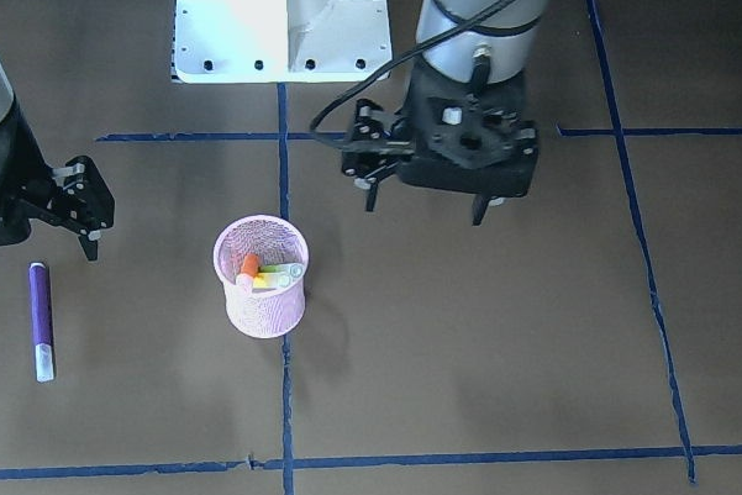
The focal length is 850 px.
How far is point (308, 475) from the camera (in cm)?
83.0
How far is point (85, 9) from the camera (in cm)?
106.1
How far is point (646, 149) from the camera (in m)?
1.01
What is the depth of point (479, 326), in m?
0.91
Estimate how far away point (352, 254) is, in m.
0.94
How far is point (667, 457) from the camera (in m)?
0.85
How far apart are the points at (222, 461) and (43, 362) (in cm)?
21.0
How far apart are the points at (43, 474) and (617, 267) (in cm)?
64.4
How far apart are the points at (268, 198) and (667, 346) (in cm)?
46.4
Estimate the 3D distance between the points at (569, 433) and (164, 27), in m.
0.69
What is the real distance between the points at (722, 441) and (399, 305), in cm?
35.7
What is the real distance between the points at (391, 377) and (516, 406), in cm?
13.1
